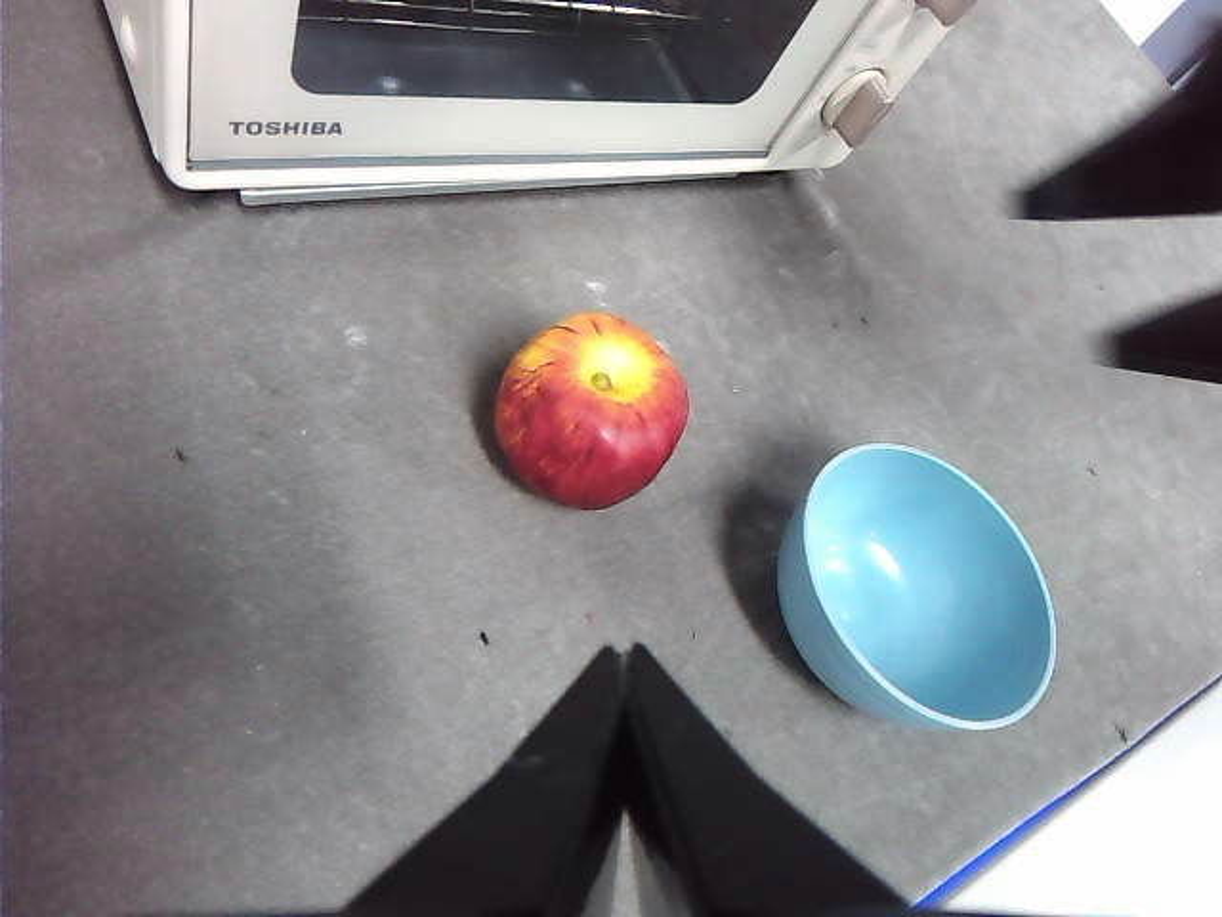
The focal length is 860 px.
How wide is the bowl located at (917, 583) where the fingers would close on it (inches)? 4.7 inches
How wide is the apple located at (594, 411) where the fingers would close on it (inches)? 3.1 inches
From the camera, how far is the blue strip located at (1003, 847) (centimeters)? 37.1 centimeters
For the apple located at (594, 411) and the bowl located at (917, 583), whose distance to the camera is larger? the bowl
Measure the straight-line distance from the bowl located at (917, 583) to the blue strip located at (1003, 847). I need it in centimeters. 11.5 centimeters
